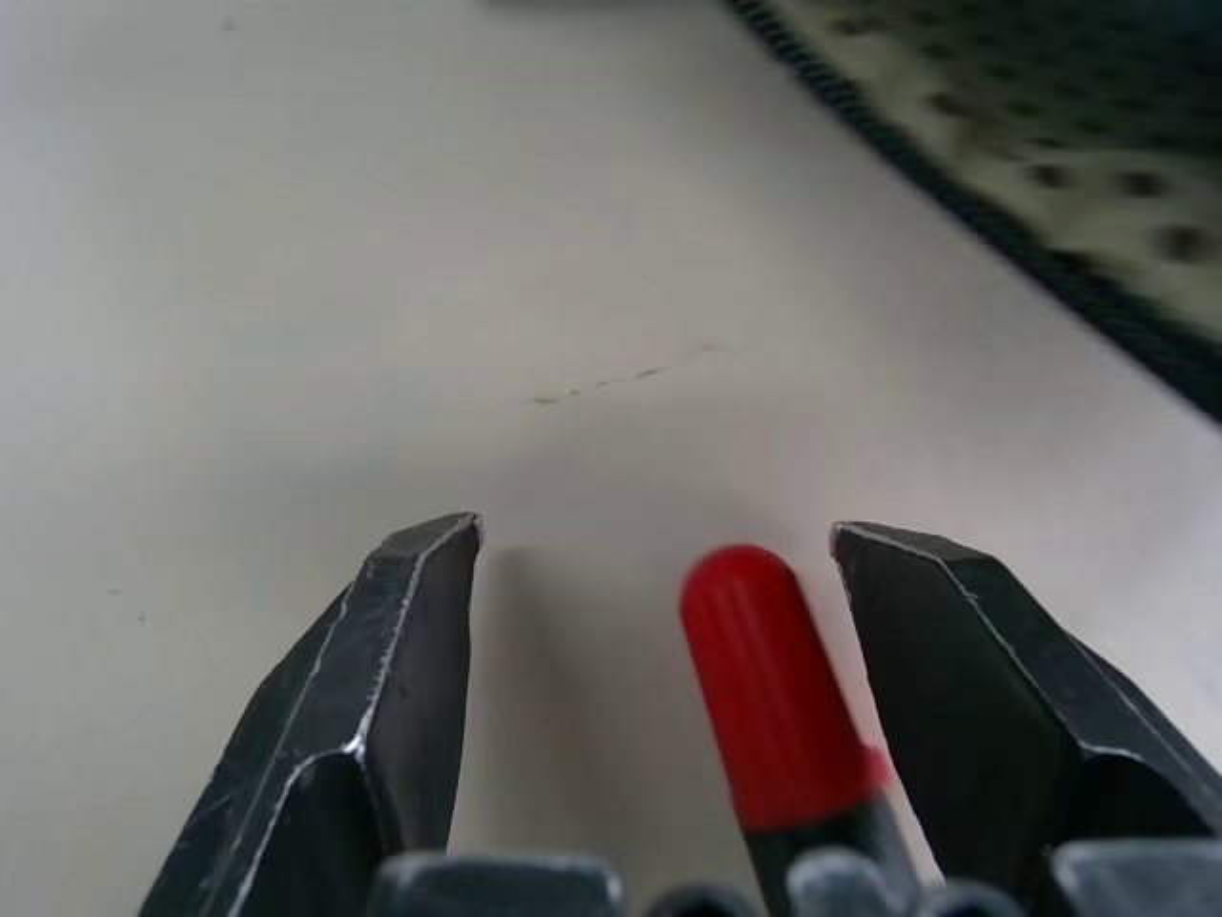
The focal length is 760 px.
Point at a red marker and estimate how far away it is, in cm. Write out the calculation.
Position in the image: (766, 690)
Edges: (717, 744), (844, 701)
Size in the image = √((844 - 717)² + (744 - 701)²) = 134 px
True size ≈ 1.7 cm
Distance from the camera = focal length · true size / size in the image = 760 · 1.7 / 134 = 9.6 cm
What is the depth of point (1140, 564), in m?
0.11
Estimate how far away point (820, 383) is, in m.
0.12
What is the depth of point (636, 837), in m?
0.10
